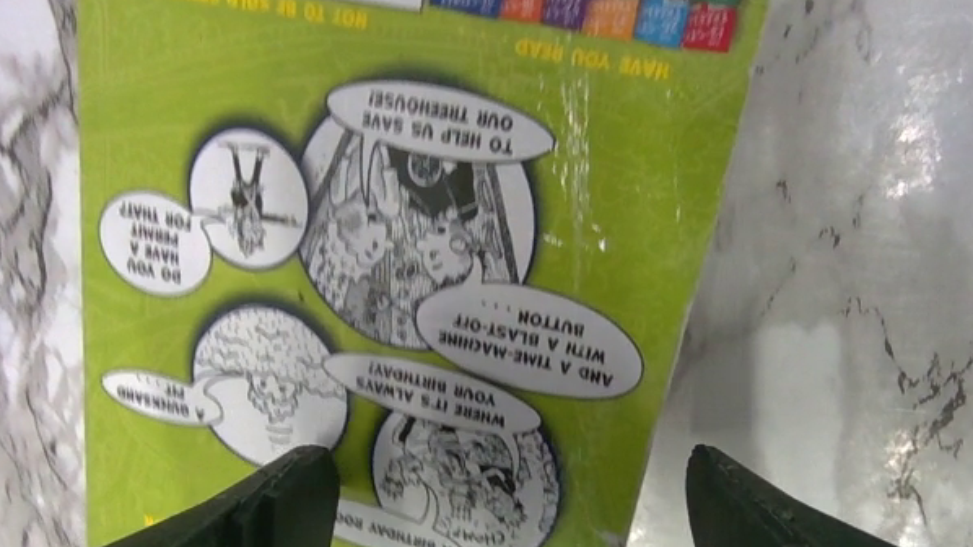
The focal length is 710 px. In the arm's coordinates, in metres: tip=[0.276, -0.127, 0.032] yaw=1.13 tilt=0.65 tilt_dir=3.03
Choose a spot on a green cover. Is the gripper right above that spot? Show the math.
Green cover: at (394, 305)
Going straight down, the gripper lands at: (509, 463)
Error right in the image ≈ -0.019 m
Error up in the image ≈ 0.034 m
Image right, in the arm's axes = (cos(yaw), sin(yaw)) = (cos(1.13), sin(1.13)) = (0.427, 0.904)
Image up, in the arm's axes = (-sin(yaw), cos(yaw)) = (-0.904, 0.427)
Move = error right × image right + error up × image up = -0.019 × (0.427, 0.904) + 0.034 × (-0.904, 0.427) = (-0.039, -0.003) m
New position = tip + move = (0.276, -0.127) + (-0.039, -0.003) = (0.237, -0.130) m
Distance to move = √((-0.039)² + (-0.003)²) = 0.039 m
Lined up (within 0.02 m)? 0.039 ≥ 0.02, so no
